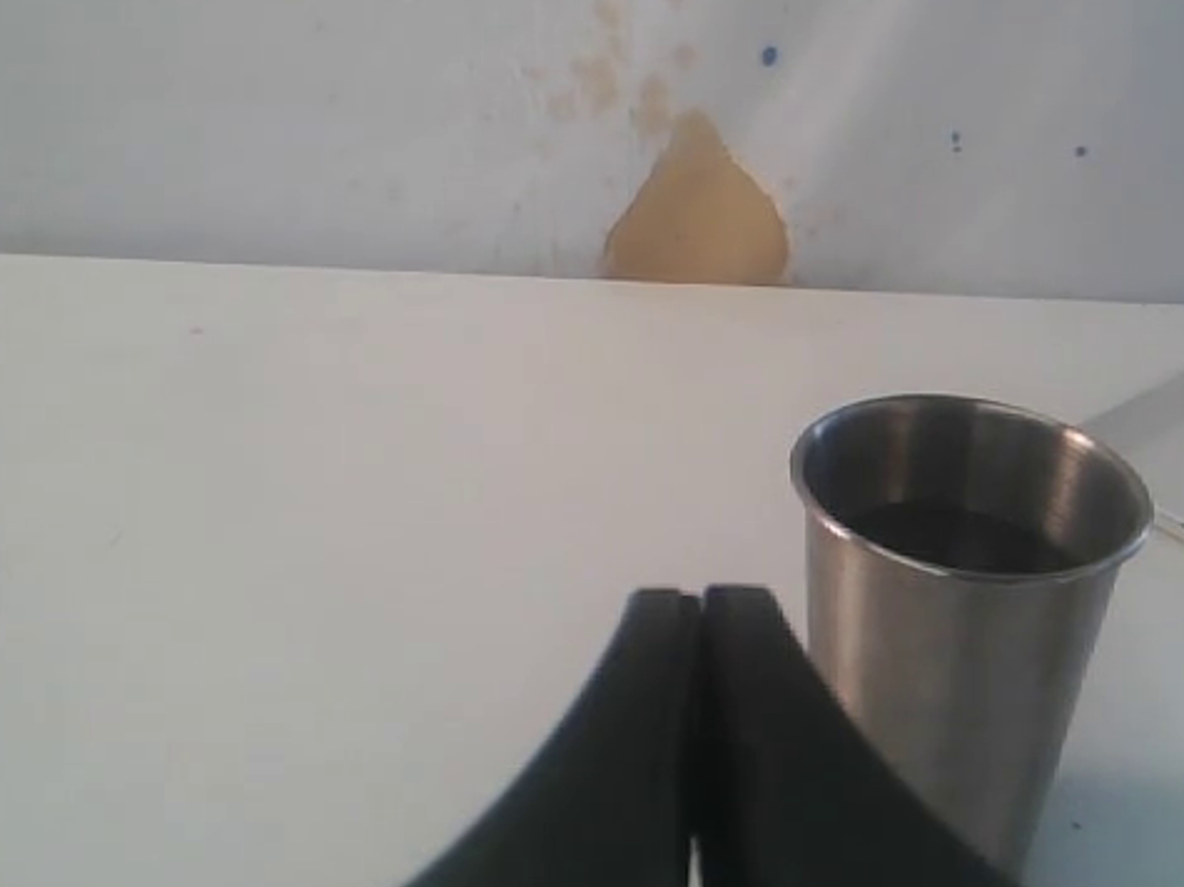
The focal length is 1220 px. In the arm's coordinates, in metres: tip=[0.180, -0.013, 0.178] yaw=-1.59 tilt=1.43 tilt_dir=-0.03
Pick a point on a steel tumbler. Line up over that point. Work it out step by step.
Steel tumbler: pixel (970, 634)
Going straight down, the gripper lands: below the image
Gap right in the image ≈ 0.072 m
Gap up in the image ≈ 0.125 m
Image right, in the arm's axes = (cos(yaw), sin(yaw)) = (cos(-1.59), sin(-1.59)) = (-0.019, -1.000)
Image up, in the arm's axes = (-sin(yaw), cos(yaw)) = (1.000, -0.019)
Move = gap right × image right + gap up × image up = 0.072 × (-0.019, -1.000) + 0.125 × (1.000, -0.019) = (0.124, -0.074) m
New position = tip + move = (0.180, -0.013) + (0.124, -0.074) = (0.304, -0.087) m
Distance to move = √(0.124² + (-0.074)²) = 0.144 m
Lined up to begin with (within 0.02 m)? 0.144 ≥ 0.02, so no
